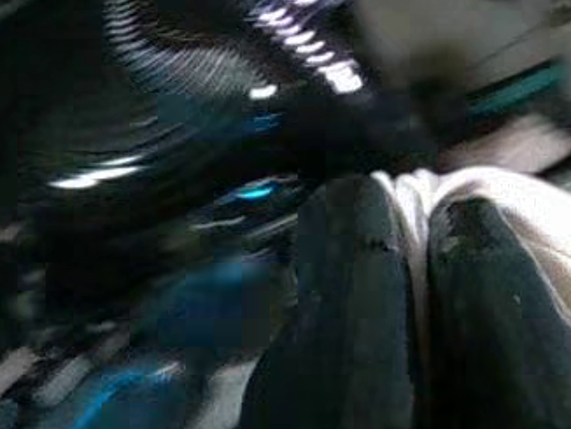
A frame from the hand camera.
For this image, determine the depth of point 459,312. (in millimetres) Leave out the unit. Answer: 70
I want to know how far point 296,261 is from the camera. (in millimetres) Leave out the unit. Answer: 77
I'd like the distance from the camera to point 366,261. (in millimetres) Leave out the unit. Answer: 72
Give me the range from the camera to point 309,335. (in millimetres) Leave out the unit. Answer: 65
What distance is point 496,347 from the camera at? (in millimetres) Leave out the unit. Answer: 64
